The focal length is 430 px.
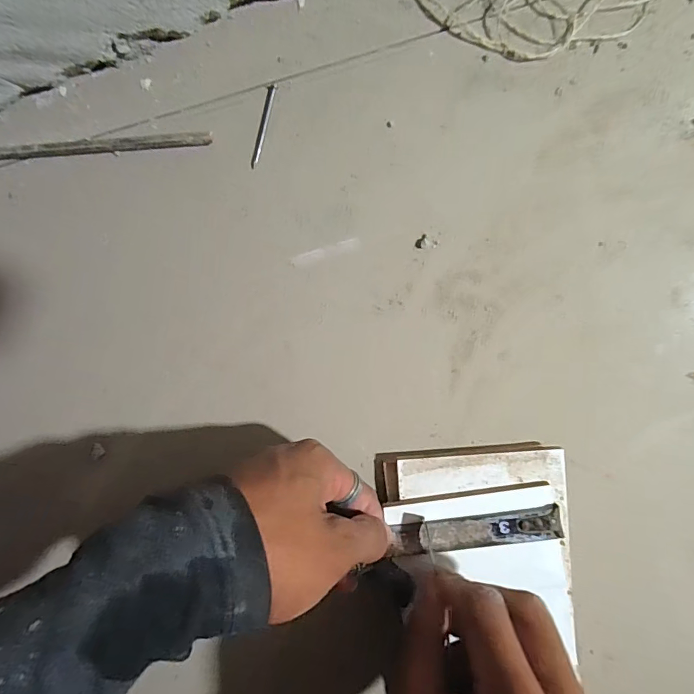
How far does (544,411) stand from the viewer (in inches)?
10.60

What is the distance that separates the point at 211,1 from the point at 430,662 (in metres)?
0.36

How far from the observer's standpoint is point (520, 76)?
25.0 cm

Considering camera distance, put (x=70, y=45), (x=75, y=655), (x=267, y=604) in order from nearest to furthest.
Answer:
(x=75, y=655), (x=267, y=604), (x=70, y=45)

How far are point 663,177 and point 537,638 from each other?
256 mm

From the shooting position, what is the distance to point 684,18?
24.0 centimetres

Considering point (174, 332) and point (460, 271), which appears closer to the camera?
point (460, 271)

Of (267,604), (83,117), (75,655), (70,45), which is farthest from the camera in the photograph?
(83,117)

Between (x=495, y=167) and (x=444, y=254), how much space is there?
5.8 cm

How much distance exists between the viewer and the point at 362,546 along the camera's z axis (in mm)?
214

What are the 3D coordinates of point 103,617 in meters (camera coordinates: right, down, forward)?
(-0.081, 0.090, 0.143)

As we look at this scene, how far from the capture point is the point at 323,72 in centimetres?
25.9

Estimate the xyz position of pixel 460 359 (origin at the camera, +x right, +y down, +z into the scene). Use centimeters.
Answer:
(7.1, 0.8, 27.0)

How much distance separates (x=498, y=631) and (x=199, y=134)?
1.004 feet

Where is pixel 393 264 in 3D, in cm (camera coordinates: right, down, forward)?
(2.9, -5.1, 26.7)

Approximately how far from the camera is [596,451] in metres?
0.27

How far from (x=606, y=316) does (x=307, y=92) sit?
0.740 feet

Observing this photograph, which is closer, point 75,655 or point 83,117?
point 75,655

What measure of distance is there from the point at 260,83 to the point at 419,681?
33.2 centimetres

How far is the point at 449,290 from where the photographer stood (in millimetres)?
266

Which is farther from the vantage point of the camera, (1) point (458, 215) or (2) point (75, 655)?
(1) point (458, 215)

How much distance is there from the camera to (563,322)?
263mm

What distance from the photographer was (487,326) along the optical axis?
0.27 meters
